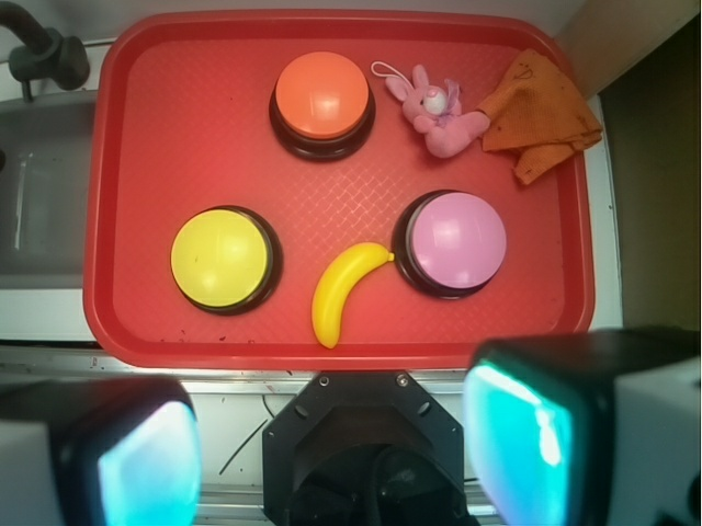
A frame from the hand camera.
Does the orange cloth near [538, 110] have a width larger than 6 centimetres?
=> Yes.
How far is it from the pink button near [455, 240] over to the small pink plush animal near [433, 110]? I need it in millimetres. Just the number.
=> 101
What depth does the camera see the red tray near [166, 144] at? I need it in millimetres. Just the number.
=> 300
